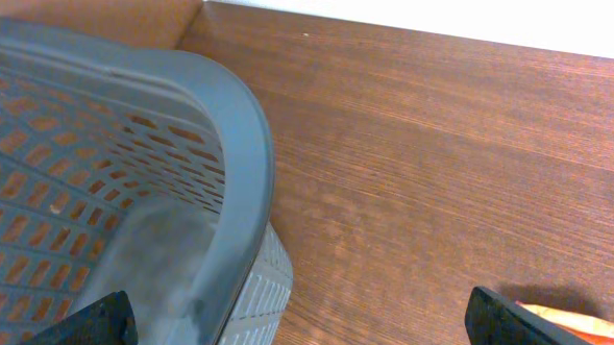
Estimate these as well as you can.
Which way to the grey perforated plastic basket near (56, 152) from the tool tip, left or right?
1) left
2) right
=> 1
In the direction the gripper is pointing, how far off is the grey perforated plastic basket near (56, 152)?
1) 601 millimetres
2) 217 millimetres
3) 361 millimetres
=> 2
